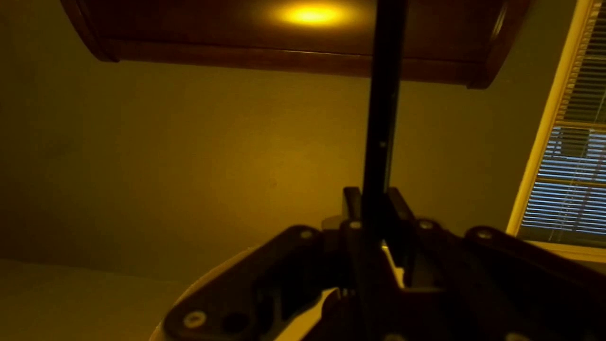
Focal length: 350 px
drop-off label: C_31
Out of the spot at (x=384, y=94) and the spot at (x=112, y=122), which is closer in? Looks like the spot at (x=384, y=94).
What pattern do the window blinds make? They make a pattern of thin horizontal stripes.
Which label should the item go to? It should go to C_31.
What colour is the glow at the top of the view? The glow is yellow.
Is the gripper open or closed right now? It looks closed.
